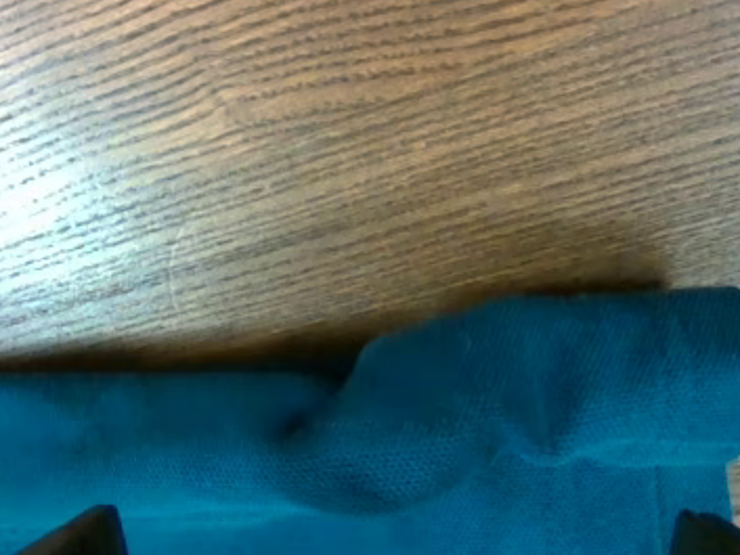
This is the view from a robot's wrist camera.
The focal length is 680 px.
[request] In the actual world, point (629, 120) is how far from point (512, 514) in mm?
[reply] Just about 93 millimeters.
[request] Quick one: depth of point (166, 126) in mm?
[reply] Close to 157 millimeters.
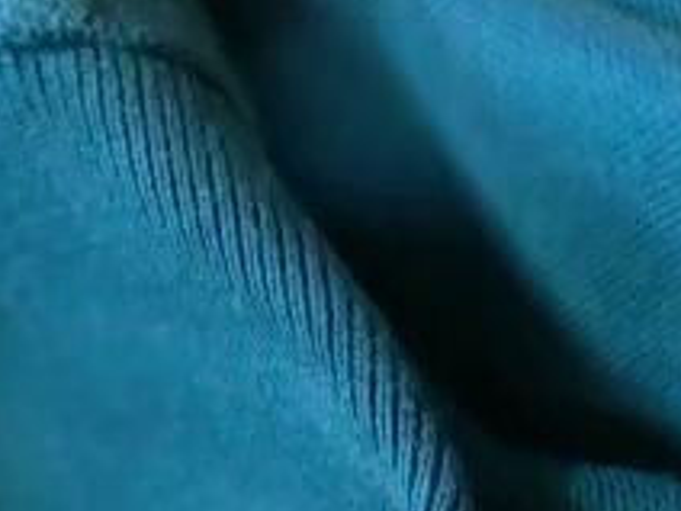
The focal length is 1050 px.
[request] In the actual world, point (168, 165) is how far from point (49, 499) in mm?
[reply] Just about 46 millimeters.
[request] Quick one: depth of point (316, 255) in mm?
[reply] Close to 104 millimeters.
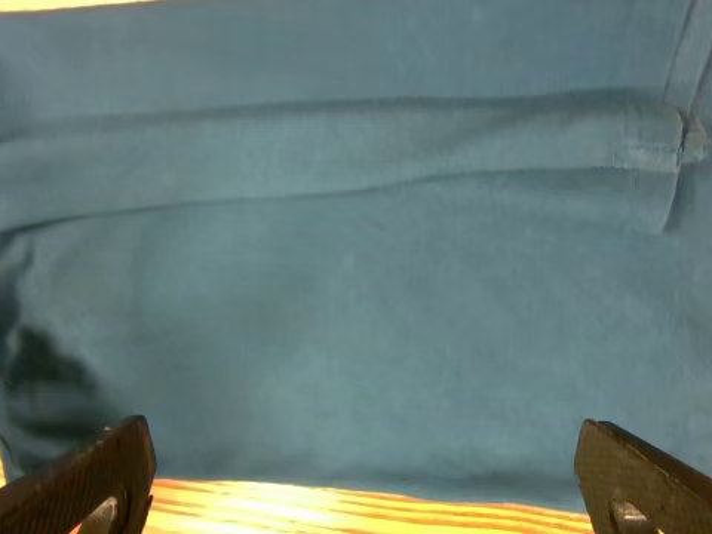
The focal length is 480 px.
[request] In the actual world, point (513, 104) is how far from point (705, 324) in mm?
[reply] Just about 150 millimeters.
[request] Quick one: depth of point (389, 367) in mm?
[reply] Close to 296 millimeters.
